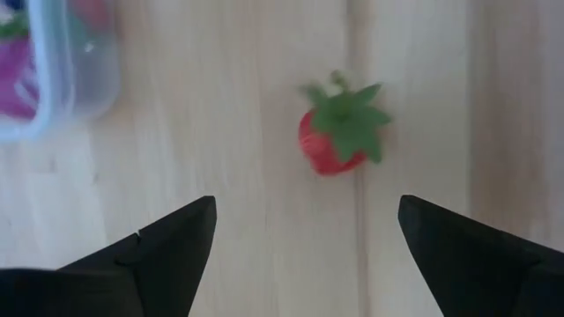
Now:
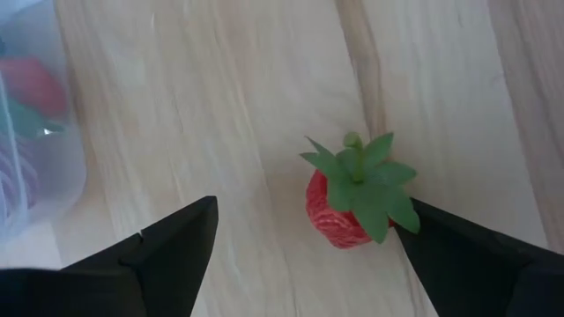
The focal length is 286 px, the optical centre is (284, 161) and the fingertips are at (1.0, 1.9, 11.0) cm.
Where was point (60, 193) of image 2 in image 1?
[96, 99]
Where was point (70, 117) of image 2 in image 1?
[111, 37]
